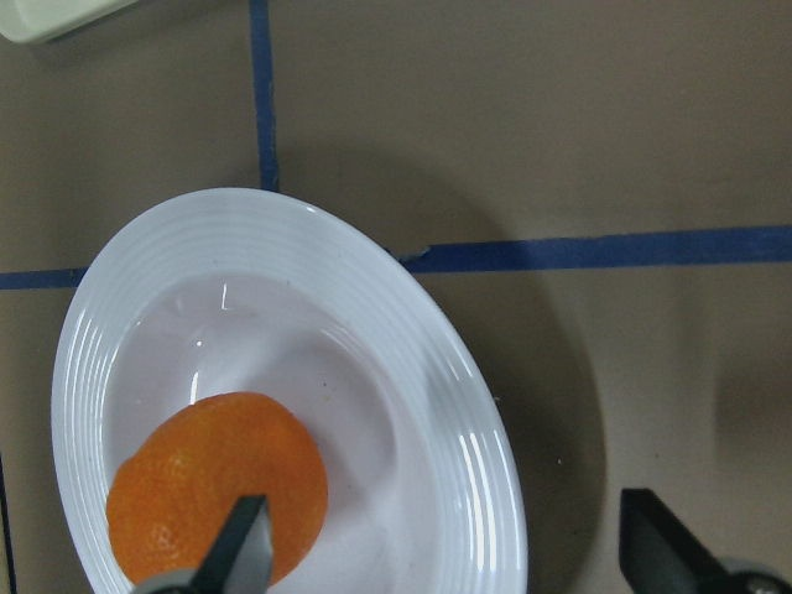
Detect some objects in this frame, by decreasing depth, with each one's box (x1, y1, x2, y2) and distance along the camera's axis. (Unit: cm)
1. white plate: [52, 189, 527, 594]; 22.4 cm
2. orange fruit: [106, 392, 328, 584]; 17.6 cm

